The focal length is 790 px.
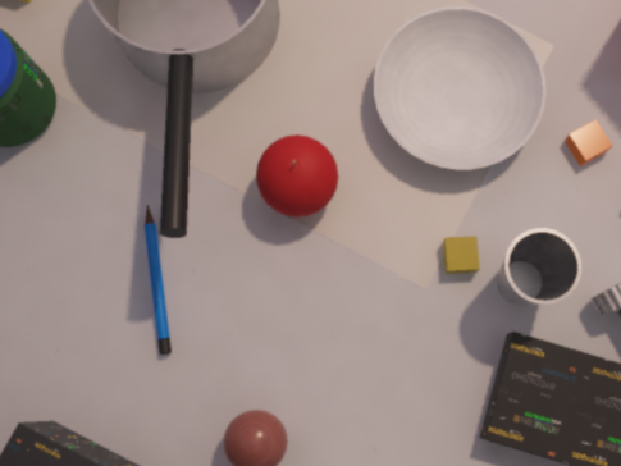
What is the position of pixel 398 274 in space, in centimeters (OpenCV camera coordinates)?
(8.5, 4.0, 75.3)

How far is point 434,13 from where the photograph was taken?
774 mm

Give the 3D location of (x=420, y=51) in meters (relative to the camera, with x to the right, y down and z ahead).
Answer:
(0.111, -0.181, 0.790)

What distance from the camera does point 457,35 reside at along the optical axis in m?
0.788

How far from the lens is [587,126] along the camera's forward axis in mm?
755

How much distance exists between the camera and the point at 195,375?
29.23 inches

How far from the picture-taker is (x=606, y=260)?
746mm

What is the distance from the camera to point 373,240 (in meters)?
0.761

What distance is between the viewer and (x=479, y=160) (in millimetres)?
749

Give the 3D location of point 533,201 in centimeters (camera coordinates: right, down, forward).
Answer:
(21.9, -3.1, 76.2)

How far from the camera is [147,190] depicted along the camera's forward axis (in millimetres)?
783

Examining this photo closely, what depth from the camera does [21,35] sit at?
824 mm
